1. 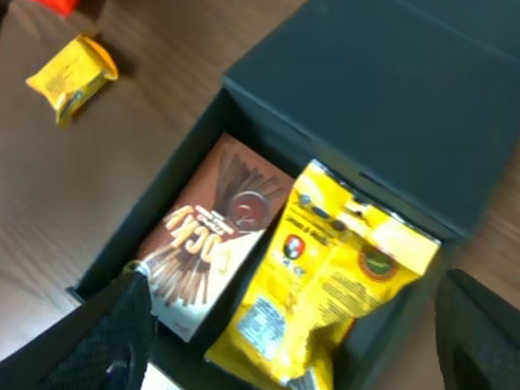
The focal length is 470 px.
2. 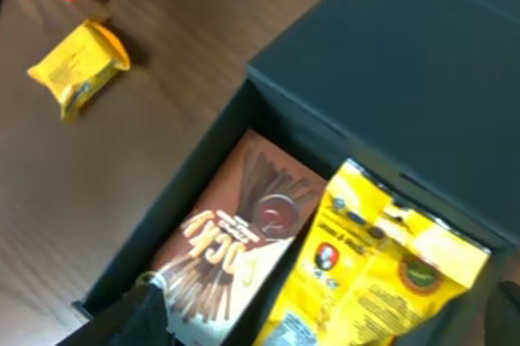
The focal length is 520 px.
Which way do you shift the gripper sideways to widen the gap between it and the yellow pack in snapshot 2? right
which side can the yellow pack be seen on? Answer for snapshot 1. left
